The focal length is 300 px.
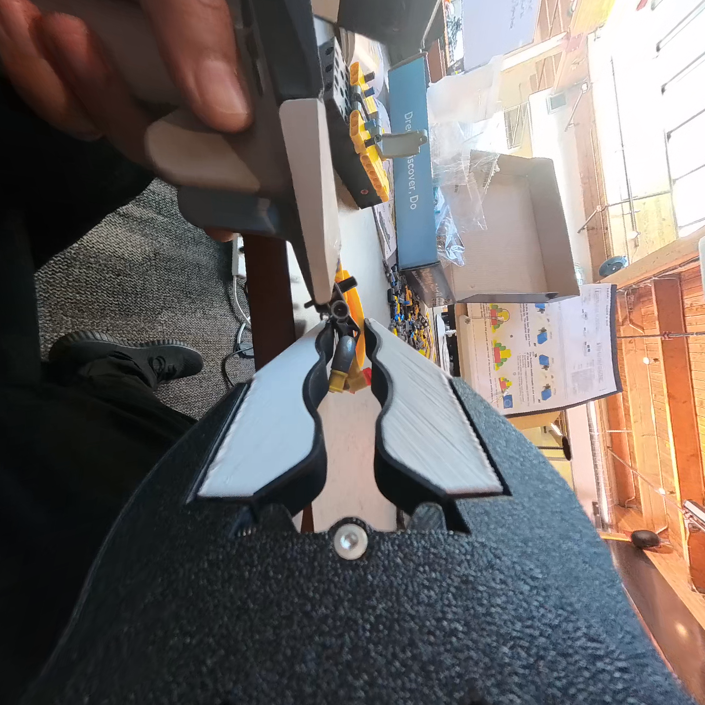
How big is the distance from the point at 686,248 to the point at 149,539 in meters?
5.03

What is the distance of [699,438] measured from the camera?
4256 mm

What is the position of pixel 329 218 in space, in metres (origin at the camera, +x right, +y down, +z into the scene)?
(-0.008, -0.048, 0.107)

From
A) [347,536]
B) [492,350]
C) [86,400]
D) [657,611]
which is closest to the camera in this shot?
[347,536]

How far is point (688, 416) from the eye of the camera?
4298 mm

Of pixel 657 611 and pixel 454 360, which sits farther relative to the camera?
pixel 657 611

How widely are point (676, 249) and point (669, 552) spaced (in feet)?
16.63

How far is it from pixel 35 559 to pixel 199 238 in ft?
3.23

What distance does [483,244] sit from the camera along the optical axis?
63.7 centimetres

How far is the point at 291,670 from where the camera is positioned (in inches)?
1.52

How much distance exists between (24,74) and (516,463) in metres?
0.19

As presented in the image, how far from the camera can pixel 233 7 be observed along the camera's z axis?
0.10 m

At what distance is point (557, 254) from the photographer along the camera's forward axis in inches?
24.60

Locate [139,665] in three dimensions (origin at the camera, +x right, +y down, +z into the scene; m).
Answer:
(-0.028, 0.041, 0.039)

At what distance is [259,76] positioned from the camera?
9.8cm

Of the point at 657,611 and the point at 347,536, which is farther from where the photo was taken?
the point at 657,611

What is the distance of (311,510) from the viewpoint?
0.17 meters

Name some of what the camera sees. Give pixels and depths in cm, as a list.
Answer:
- printed instruction sheet (534, 351): 68.3 cm
- blue box (414, 172): 41.6 cm
- open cardboard box (511, 228): 65.6 cm
